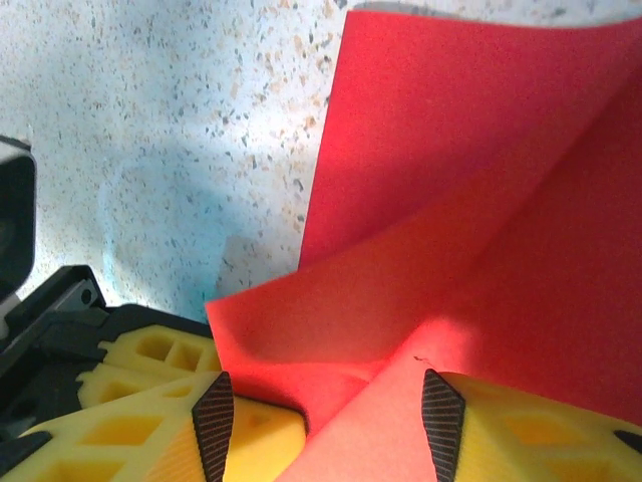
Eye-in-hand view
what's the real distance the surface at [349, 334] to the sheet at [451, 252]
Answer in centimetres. Straight line: 3.8 cm.
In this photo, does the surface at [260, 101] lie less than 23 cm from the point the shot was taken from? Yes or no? Yes
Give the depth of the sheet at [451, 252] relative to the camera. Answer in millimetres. Roughly 95 mm from the viewpoint.
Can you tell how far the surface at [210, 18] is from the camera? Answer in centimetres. 13.7 cm from the camera.
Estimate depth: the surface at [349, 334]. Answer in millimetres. 113 mm or so.
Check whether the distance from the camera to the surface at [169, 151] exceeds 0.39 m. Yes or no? No
